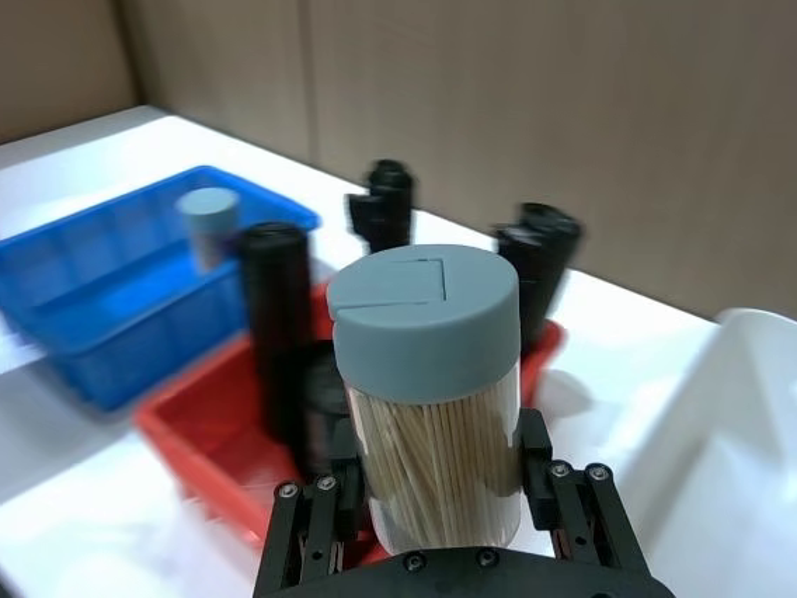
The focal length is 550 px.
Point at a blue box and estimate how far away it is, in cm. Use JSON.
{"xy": [100, 285], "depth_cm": 51.9}
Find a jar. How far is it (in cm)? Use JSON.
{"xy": [424, 313], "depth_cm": 11.9}
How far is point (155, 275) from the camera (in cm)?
54.3
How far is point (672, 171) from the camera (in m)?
0.490
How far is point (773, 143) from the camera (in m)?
0.435
